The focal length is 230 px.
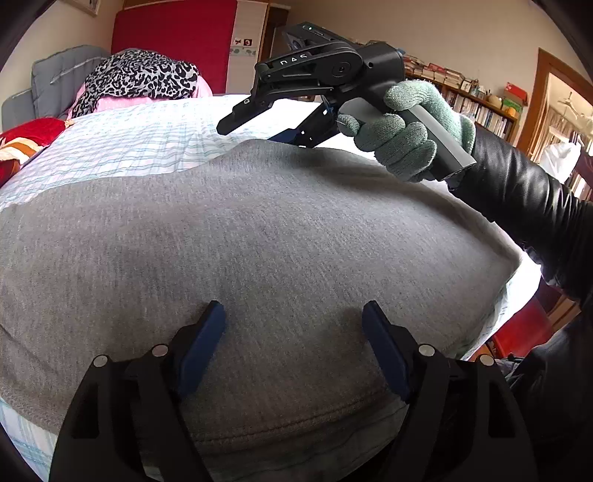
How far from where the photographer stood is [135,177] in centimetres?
17.2

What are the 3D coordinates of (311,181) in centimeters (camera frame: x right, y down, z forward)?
(1.9, -6.6, 22.9)

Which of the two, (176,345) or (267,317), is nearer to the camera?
(176,345)

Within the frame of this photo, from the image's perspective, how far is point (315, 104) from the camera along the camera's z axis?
0.742 meters

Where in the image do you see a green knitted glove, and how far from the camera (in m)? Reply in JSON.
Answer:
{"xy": [411, 130], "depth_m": 0.150}

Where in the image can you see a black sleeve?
(526, 208)

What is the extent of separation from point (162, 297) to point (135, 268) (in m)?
0.027

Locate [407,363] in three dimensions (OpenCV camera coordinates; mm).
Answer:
(41, 43, 67)

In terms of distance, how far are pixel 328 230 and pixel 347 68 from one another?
0.139 metres

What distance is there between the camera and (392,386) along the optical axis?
0.069 m

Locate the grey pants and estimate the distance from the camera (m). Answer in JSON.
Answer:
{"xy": [259, 237], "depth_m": 0.150}

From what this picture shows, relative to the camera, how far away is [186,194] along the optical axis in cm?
17.9

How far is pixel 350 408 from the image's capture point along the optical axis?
8.5 cm

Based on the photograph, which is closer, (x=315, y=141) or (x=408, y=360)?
(x=408, y=360)

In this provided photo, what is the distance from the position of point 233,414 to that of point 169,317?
0.054 meters

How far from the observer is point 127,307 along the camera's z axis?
0.291 feet

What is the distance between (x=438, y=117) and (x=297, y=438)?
25.7cm

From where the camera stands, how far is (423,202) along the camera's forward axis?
0.238 m

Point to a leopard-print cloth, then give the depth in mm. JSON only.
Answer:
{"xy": [137, 78], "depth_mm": 625}

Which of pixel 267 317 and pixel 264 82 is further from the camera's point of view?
pixel 264 82

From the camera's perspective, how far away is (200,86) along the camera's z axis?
2.691 ft
